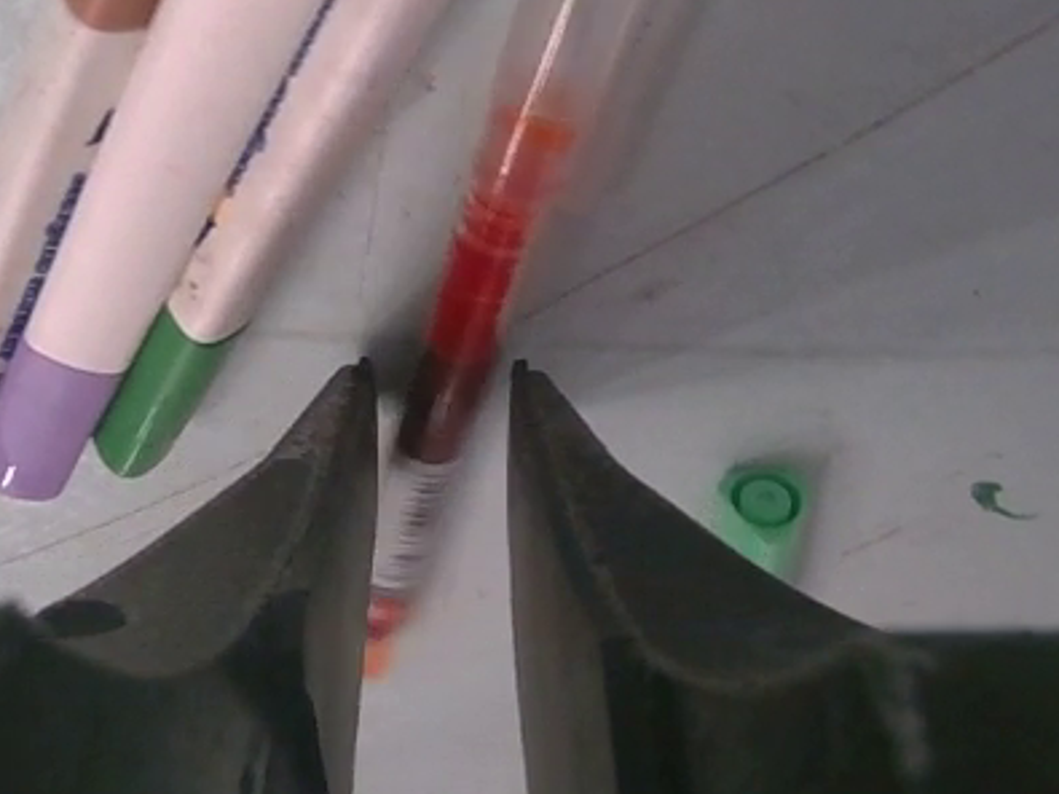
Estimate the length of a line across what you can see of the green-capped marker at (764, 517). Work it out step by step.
Physical size ~ 1.2 cm
Endpoints: (718, 511), (805, 524)
Size in the image = sqrt((805 - 718)**2 + (524 - 511)**2) = 88 px
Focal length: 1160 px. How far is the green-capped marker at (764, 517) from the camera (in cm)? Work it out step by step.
Depth = focal length * physical size / size in the image = 1160 * 1.2 / 88 = 15.8 cm
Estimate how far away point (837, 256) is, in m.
0.134
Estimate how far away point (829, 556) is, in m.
0.173
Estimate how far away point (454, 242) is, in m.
0.134
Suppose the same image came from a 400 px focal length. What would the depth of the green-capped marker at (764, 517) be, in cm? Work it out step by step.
Depth = focal length * physical size / size in the image = 400 * 1.2 / 88 = 5.5 cm
